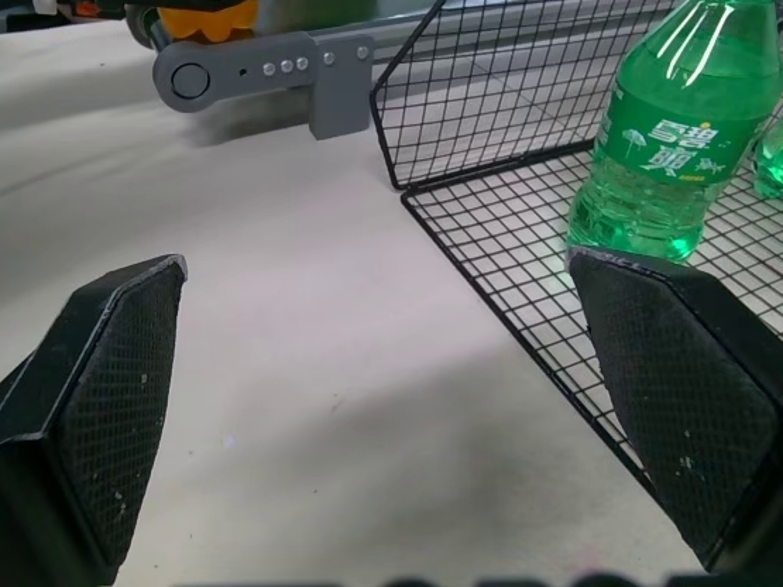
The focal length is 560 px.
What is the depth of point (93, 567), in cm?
6.6
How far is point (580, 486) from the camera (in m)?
0.20
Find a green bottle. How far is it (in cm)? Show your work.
Pixel: (658, 123)
Endpoints: (623, 58), (755, 132)
Span in pixels = sqrt((755 - 623)**2 + (132 - 58)**2) = 151 px
Actual span ~ 6.0 cm
Distance = focal length * actual span / span in pixels = 560 * 6.0 / 151 = 22.3 cm
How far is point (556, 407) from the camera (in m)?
0.23
